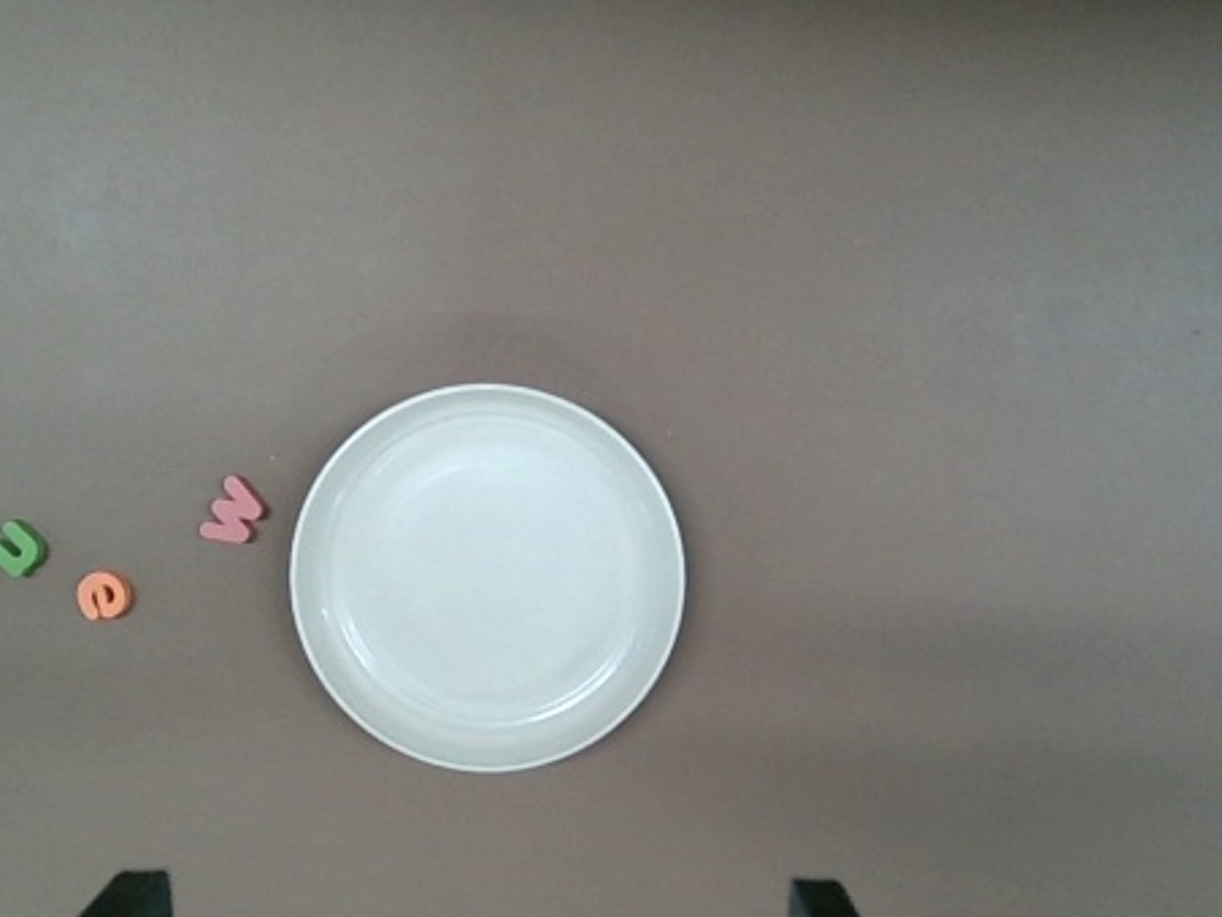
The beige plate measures 0.202 m across.
